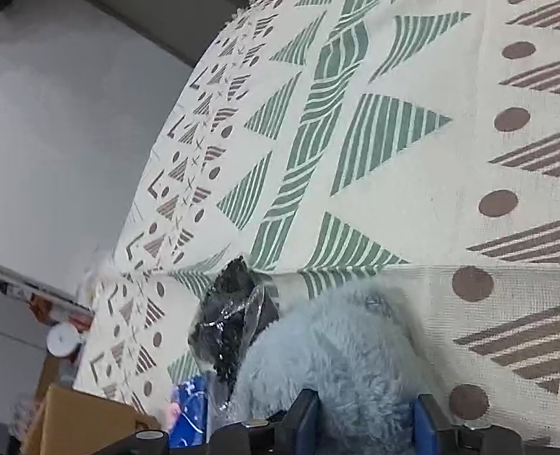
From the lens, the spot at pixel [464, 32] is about two hundred fifty millimetres away.
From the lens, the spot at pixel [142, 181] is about six hundred seventy-two millimetres away.
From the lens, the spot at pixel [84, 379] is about five hundred sixty-nine millimetres away.
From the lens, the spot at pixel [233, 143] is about four hundred sixty-one millimetres away.
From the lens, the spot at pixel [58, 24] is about one thousand four hundred twenty-seven millimetres away.
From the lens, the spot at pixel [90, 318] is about one thousand six hundred seventy-one millimetres away.
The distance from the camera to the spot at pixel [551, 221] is one hundred sixty-three millimetres.
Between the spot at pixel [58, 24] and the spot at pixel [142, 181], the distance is one thousand one hundred thirty-eight millimetres.
